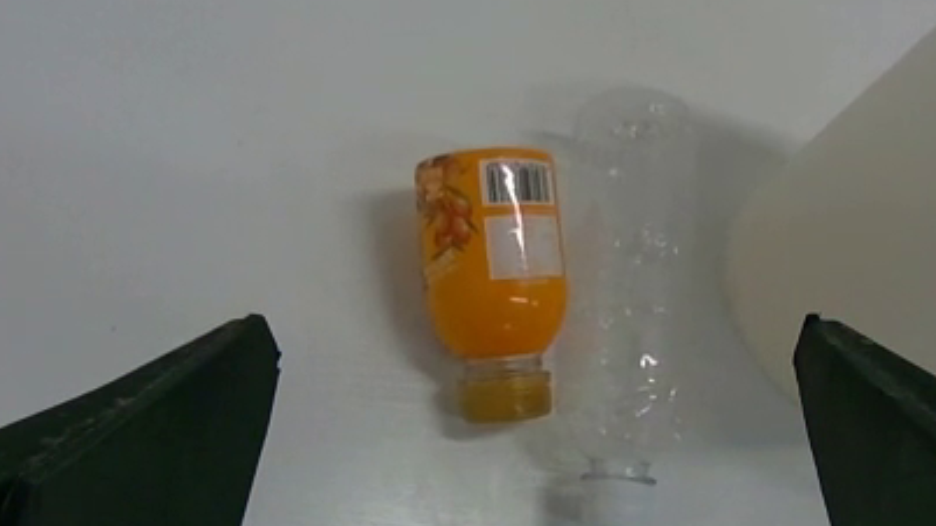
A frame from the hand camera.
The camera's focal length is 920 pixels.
Looking at the picture, what's the actual width of the orange bottle?
Answer: 2.3 inches
Report the longest visible dimension of the orange bottle.
Answer: 4.5 inches
Tell me how far into the scene the orange bottle sits, measured from the camera.
Answer: 14.9 inches
